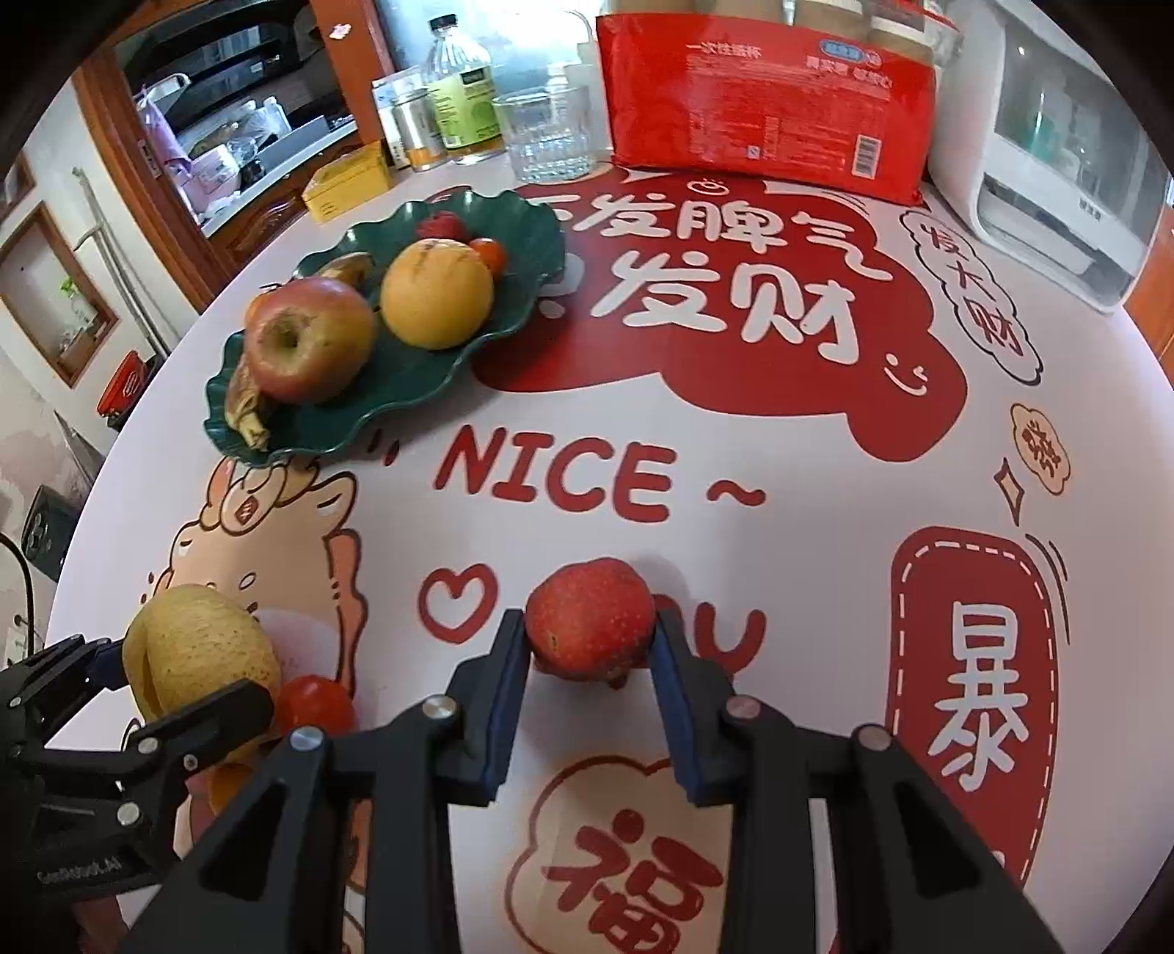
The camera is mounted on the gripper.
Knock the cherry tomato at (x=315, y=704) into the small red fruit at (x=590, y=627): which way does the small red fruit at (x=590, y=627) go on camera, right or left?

right

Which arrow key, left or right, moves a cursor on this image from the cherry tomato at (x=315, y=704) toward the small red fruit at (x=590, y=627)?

right

